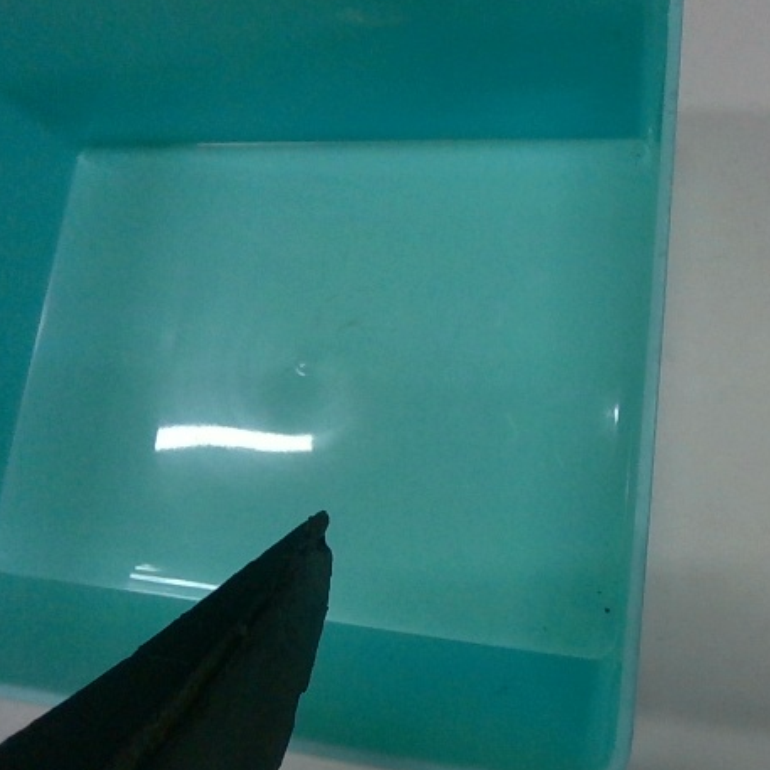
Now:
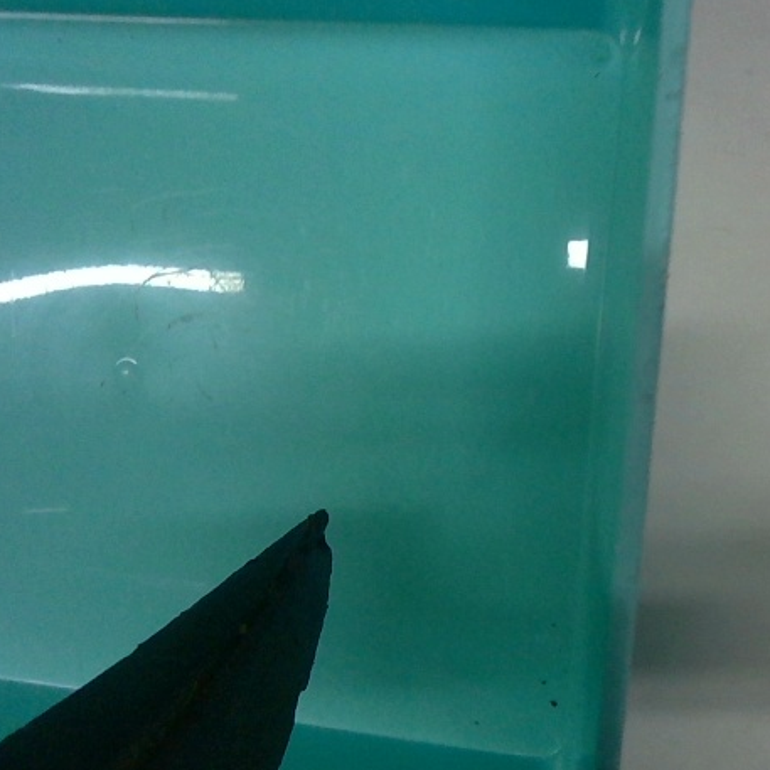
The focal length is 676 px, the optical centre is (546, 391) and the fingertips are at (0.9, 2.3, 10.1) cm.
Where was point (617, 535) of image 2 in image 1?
[637, 481]
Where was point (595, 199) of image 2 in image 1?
[630, 251]
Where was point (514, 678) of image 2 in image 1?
[576, 591]
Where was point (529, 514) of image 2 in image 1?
[586, 464]
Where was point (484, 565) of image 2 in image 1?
[553, 503]
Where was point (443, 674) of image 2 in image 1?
[520, 590]
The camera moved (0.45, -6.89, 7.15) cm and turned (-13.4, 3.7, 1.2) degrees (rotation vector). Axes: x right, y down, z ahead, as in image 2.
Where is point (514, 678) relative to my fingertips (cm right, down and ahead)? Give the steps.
Same point in image 1: (576, 591)
Lens distortion: small
Corrected for the turn = (576, 591) rotated by (13.4, -3.7, -1.2) degrees = (534, 427)
Shift in y = 427 − 678 = -251 px
Pixels from centre = 427 − 391 = 36 px
Depth = (focal length × move down − pixels from centre × move ahead) ÷ shift = (676 × (-6.89) − 36 × 7.15) ÷ (-251) = (-4657.64 − 257.4) ÷ (-251) = -4915.04 ÷ (-251) = 19.6 cm
Right of the camera = (x − centre x) × depth ÷ focal length = (514 − 546) × 19.6 ÷ 676 = -0.9 cm
Down from the camera = (y − centre y) × depth ÷ focal length = (678 − 391) × 19.6 ÷ 676 = 8.3 cm
Offset = (right, down, depth) − fingertips = (-0.9, 8.3, 19.6) − (0.9, 2.3, 10.1) = (-1.8, 6.0, 9.5) cm
Between the fingers? no
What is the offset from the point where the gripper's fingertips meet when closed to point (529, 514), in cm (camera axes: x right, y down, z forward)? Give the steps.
Same point in image 1: (586, 464)
Lens distortion: small
Corrected for the turn = (586, 464) rotated by (13.4, -3.7, -1.2) degrees = (542, 305)
Shift in y = 305 − 514 = -209 px
Pixels from centre = 305 − 391 = -86 px
Depth = (focal length × move down − pixels from centre × move ahead) ÷ shift = (676 × (-6.89) − (-86) × 7.15) ÷ (-209) = (-4657.64 − (-614.9)) ÷ (-209) = -4042.74 ÷ (-209) = 19.3 cm
Right of the camera = (x − centre x) × depth ÷ focal length = (529 − 546) × 19.3 ÷ 676 = -0.5 cm
Down from the camera = (y − centre y) × depth ÷ focal length = (514 − 391) × 19.3 ÷ 676 = 3.5 cm
Offset = (right, down, depth) − fingertips = (-0.5, 3.5, 19.3) − (0.9, 2.3, 10.1) = (-1.4, 1.2, 9.2) cm
Between the fingers? no
